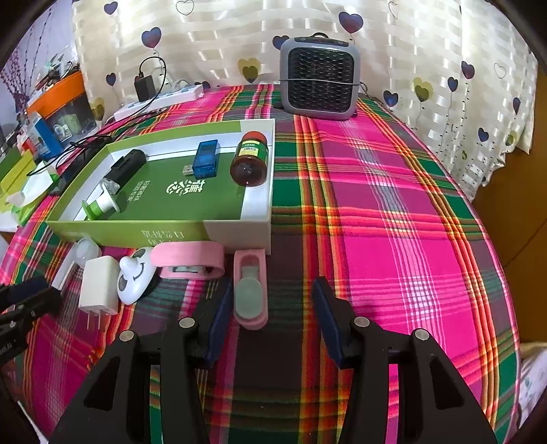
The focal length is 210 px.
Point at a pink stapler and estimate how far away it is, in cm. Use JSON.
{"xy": [249, 262], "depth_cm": 11.5}
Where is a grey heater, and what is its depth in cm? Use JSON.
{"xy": [320, 70], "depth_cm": 22.4}
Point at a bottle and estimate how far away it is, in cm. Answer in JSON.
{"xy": [249, 164], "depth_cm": 16.2}
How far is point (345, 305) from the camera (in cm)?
8.8
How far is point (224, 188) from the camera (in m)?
0.181
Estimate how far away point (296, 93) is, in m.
0.255
